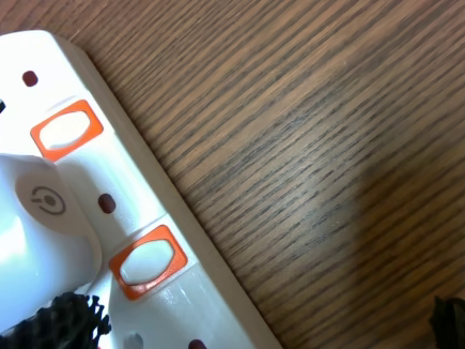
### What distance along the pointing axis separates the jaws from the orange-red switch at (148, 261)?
1.8 cm

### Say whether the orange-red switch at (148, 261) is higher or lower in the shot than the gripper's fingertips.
higher

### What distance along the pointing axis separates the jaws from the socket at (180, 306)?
1.0 cm

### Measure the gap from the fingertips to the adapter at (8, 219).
7.0 cm

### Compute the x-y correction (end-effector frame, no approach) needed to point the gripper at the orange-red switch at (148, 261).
left by 3.9 cm, up by 0.4 cm

